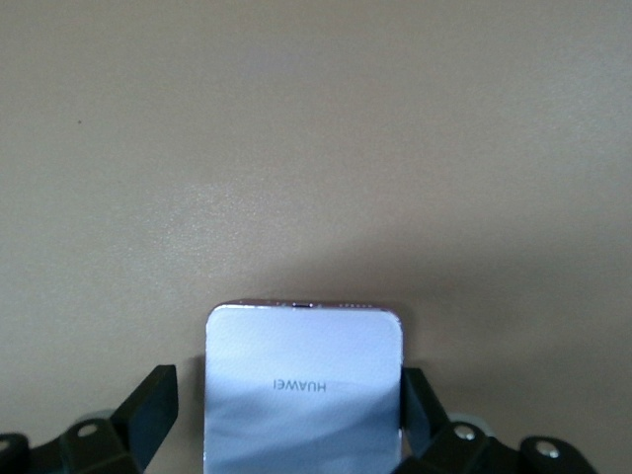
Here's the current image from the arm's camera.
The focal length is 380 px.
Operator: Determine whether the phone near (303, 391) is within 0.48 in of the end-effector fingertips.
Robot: no
